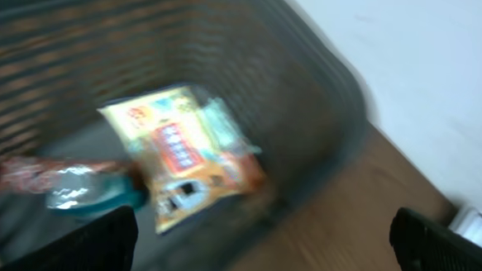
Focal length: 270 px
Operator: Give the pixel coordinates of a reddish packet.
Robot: 20,173
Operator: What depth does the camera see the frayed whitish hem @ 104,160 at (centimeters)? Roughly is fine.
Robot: Not in this picture
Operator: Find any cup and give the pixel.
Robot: Not in view
